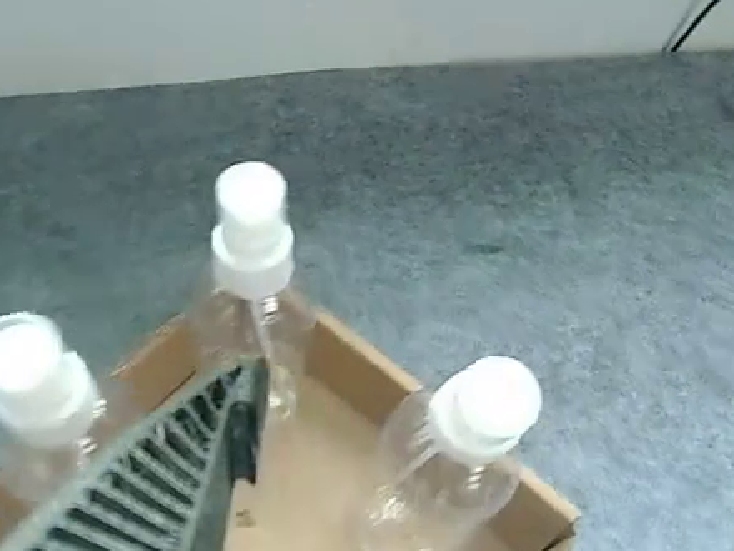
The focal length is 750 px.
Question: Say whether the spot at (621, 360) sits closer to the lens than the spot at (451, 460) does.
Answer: No.

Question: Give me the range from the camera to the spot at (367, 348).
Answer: 28.7 cm.

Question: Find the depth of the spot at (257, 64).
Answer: 41.1 cm.

